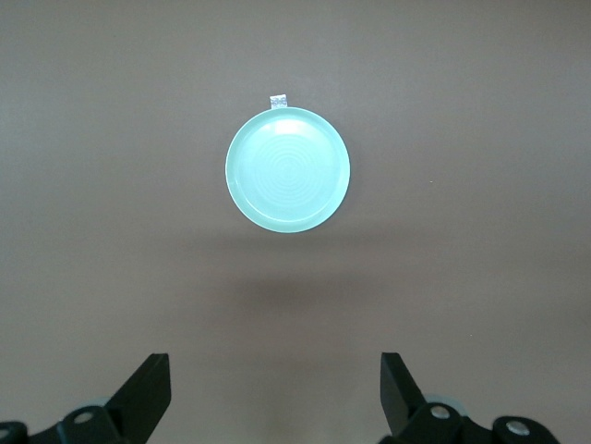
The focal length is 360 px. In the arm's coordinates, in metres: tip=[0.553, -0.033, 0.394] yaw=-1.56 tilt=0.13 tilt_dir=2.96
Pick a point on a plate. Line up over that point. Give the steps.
Plate: at (288, 170)
Where the gripper would land: (297, 211)
Gap right in the picture ≈ -0.012 m
Gap up in the picture ≈ 0.063 m
Picture right, in the arm's axes = (cos(yaw), sin(yaw)) = (cos(-1.56), sin(-1.56)) = (0.011, -1.000)
Picture up, in the arm's axes = (-sin(yaw), cos(yaw)) = (1.000, 0.011)
Move = gap right × picture right + gap up × picture up = -0.012 × (0.011, -1.000) + 0.063 × (1.000, 0.011) = (0.063, 0.013) m
Goal = tip + move = (0.553, -0.033) + (0.063, 0.013) = (0.616, -0.020) m
Distance to move = √(0.063² + 0.013²) = 0.064 m
Lined up already (within 0.02 m)? 0.064 ≥ 0.02, so no
